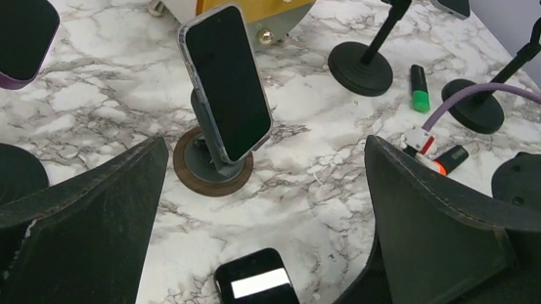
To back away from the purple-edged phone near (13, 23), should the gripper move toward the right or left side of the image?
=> Right.
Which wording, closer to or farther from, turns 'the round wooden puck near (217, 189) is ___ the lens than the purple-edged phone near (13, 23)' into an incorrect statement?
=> Closer to.
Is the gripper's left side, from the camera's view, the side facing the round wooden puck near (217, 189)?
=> Yes.
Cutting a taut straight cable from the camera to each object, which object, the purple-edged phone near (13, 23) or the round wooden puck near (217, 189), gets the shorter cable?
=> The purple-edged phone.
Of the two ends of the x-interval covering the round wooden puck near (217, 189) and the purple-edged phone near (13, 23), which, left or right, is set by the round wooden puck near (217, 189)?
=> Right.
